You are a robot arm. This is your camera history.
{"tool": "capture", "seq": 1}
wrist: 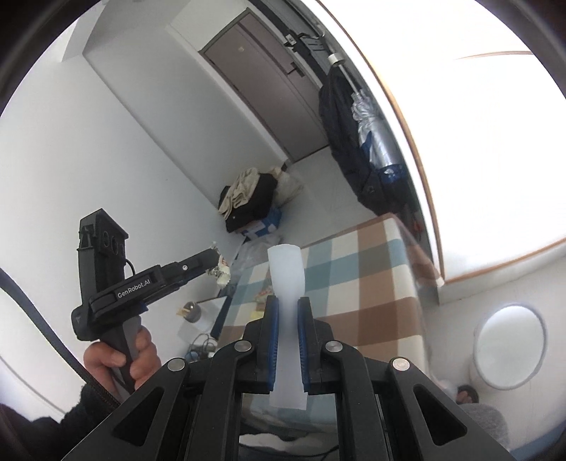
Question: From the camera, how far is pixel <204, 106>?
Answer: 176.0 cm.

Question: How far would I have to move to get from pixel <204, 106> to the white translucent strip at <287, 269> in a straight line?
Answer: 232.7 cm.

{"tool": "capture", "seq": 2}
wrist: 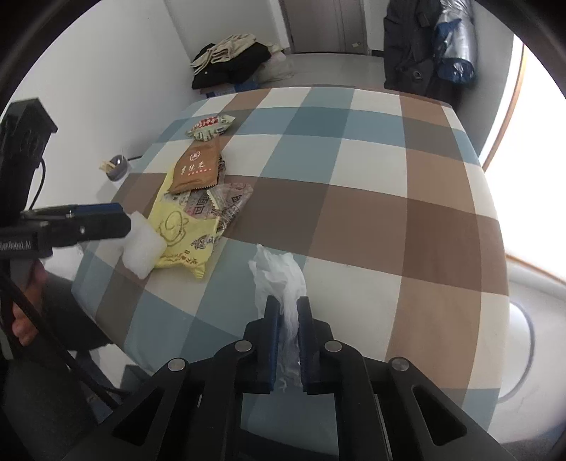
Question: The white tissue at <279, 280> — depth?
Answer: 11.9 cm.

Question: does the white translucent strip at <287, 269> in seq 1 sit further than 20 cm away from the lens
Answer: Nope.

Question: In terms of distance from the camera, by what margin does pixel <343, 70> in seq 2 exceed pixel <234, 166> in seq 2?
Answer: 107.2 cm.

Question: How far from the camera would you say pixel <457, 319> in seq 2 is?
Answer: 9.9 cm.

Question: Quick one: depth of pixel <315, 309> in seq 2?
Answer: 12.6 cm.

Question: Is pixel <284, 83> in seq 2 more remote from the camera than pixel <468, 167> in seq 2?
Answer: Yep.

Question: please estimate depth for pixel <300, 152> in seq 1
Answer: 263.3 cm.

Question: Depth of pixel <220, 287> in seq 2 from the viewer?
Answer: 14.5 cm.

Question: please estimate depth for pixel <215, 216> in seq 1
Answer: 157.1 cm.

